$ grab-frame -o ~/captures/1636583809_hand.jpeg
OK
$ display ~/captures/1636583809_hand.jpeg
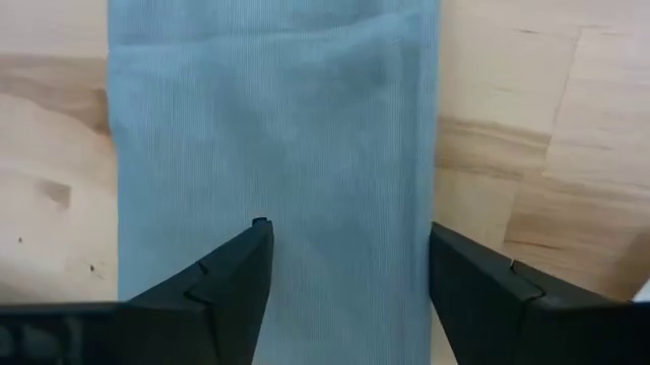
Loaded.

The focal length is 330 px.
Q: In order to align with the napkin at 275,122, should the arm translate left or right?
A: left
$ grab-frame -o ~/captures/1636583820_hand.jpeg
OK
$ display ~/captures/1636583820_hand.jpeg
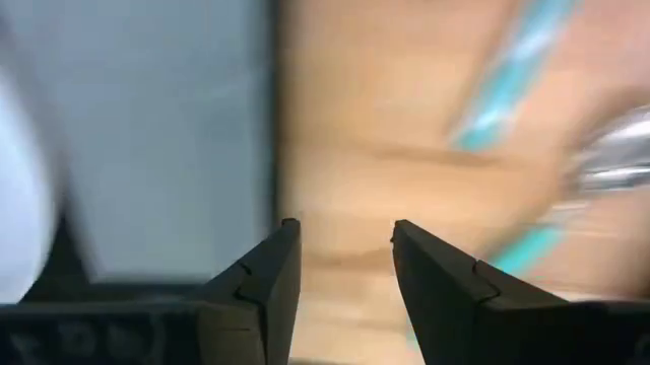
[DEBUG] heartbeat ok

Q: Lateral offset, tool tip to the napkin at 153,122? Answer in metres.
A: left by 0.094 metres
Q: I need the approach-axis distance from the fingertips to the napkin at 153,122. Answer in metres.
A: approx. 0.066 metres
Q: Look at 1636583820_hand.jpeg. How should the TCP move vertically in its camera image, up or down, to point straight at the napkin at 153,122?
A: up
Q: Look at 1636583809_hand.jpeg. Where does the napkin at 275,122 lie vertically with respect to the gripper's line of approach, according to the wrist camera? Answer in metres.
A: up by 0.035 metres
